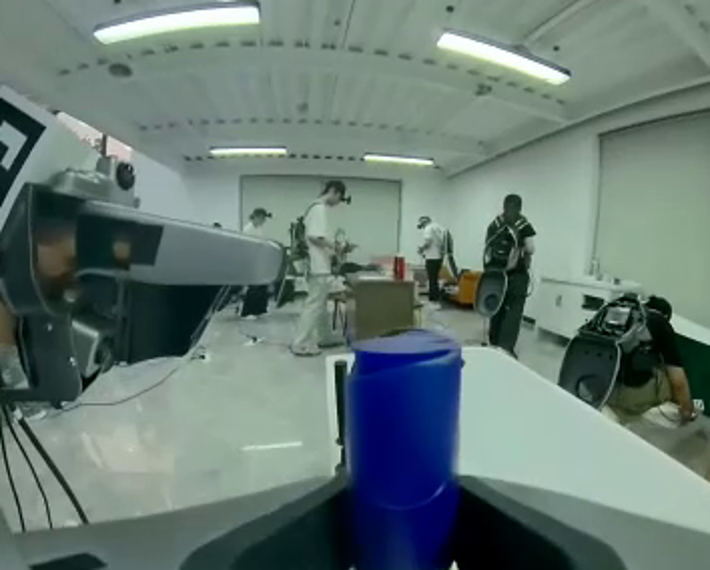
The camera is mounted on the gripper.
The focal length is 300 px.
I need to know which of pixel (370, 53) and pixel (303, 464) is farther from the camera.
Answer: pixel (370, 53)
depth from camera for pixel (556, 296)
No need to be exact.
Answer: around 3.0 m
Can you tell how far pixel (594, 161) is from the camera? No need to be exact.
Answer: around 3.0 m
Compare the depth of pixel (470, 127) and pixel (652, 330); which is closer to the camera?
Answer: pixel (652, 330)
